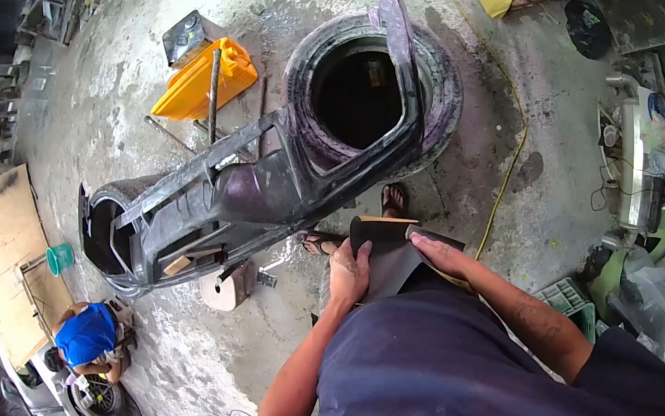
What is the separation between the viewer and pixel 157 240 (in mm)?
790

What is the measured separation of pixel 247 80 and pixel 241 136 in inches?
26.23

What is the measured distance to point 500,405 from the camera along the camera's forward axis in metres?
0.142

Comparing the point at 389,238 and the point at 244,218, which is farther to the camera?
the point at 244,218

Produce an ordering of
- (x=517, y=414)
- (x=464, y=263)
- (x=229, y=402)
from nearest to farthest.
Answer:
(x=517, y=414)
(x=464, y=263)
(x=229, y=402)

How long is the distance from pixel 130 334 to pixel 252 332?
1400mm

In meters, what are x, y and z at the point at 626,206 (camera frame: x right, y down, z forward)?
(1.592, -0.061, 0.916)

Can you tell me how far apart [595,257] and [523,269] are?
22.87 inches

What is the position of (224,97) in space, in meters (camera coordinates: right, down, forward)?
(-0.531, -0.535, 1.230)

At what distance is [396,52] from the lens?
2.085ft

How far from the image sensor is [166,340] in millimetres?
1842

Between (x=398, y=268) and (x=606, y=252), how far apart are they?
5.530ft

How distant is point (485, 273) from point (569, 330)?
0.174m

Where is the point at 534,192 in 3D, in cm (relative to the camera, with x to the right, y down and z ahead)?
(106.2, -10.8, 122.1)

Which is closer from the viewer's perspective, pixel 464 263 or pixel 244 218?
pixel 464 263

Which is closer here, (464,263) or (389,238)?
(464,263)

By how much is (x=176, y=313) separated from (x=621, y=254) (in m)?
3.079

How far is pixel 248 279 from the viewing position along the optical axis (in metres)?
1.580

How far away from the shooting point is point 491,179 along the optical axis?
4.099 ft

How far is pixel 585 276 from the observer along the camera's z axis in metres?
1.174

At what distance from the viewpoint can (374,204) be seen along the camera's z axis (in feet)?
4.368

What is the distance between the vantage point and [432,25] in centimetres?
116.7

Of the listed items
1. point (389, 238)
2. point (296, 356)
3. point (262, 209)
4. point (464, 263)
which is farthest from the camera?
point (262, 209)
